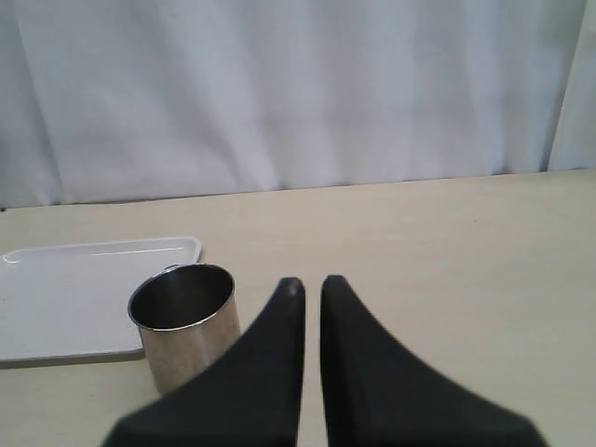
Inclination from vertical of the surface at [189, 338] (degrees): 1
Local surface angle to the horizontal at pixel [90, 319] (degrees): 2
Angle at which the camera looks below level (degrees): 28
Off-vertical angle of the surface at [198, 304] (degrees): 7
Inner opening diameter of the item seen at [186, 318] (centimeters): 7.5
